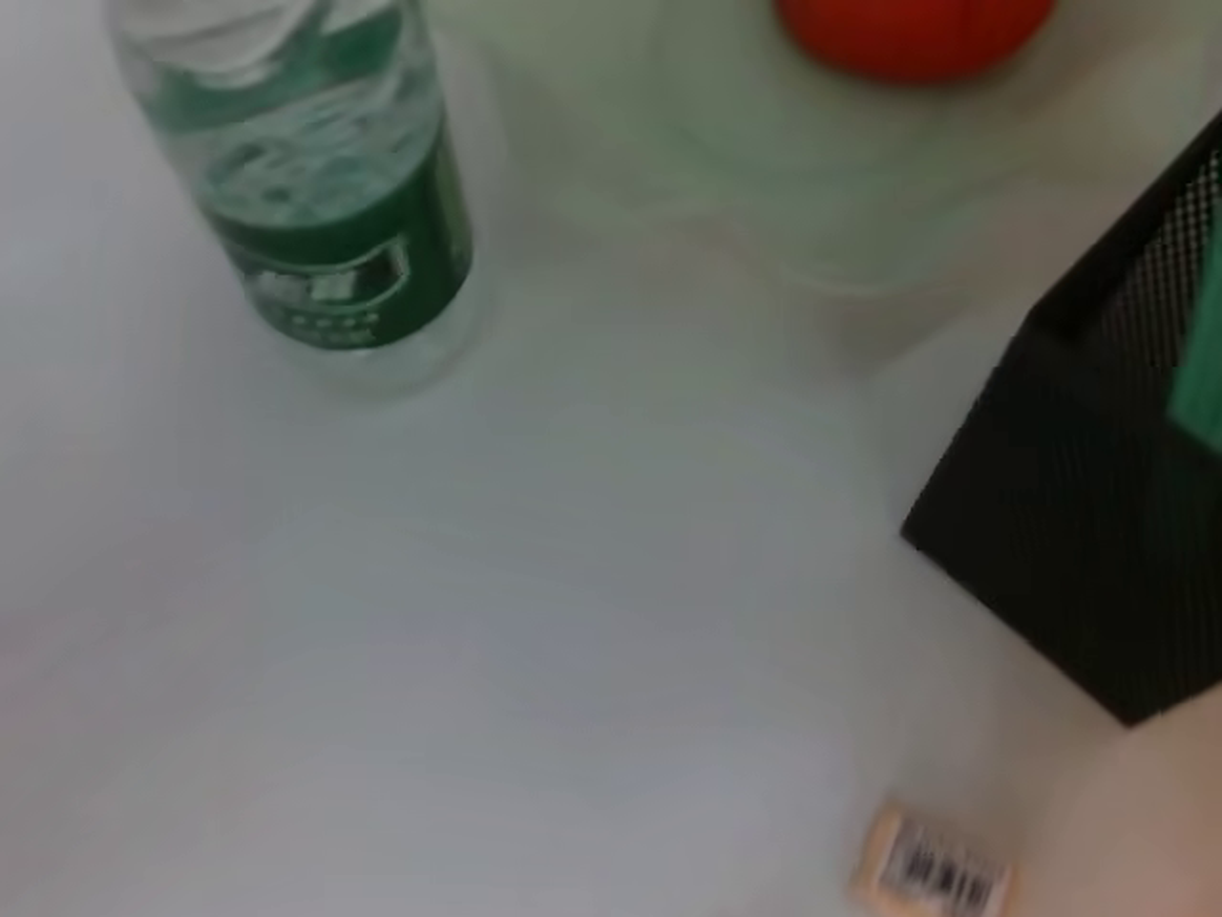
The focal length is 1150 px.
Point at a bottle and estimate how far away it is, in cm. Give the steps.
Pixel: (325, 191)
Edge pixels: (196, 206), (454, 150)
Span in the image = √((454 − 196)² + (206 − 150)²) = 264 px
Actual span ≈ 5.6 cm
Distance = focal length × actual span / span in the image = 1150 × 5.6 / 264 = 24.4 cm
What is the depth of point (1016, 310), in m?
0.320
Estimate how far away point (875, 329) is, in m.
0.318
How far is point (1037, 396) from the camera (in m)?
0.213
